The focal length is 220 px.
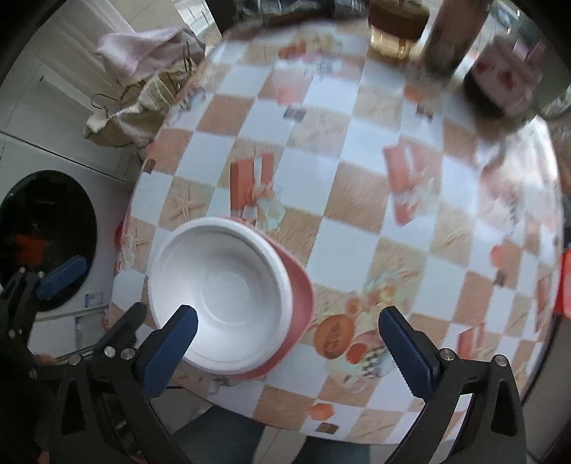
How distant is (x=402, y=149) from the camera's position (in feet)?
0.807

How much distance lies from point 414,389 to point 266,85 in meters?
0.367

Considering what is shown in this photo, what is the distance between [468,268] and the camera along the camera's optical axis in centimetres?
22.9

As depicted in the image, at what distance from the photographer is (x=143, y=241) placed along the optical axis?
0.275 metres

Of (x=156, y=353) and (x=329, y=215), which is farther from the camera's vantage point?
(x=329, y=215)

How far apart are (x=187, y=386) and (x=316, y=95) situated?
481 mm

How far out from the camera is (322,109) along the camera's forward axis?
0.846 ft

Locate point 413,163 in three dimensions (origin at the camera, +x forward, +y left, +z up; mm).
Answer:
(244, -166, 104)

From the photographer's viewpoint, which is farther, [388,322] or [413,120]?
[413,120]

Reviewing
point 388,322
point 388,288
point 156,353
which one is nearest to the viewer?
point 156,353

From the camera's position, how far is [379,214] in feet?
0.808

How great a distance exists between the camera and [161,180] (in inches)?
10.80

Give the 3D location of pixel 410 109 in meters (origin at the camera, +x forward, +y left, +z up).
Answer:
(0.245, -0.183, 0.197)

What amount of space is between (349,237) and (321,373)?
0.588ft

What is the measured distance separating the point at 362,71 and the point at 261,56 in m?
0.170

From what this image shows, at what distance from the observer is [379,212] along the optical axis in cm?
24.6

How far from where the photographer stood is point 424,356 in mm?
65

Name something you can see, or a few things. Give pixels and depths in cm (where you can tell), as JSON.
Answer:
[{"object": "pink plate", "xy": [298, 314], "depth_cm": 24.8}, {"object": "bowl", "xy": [221, 292]}]
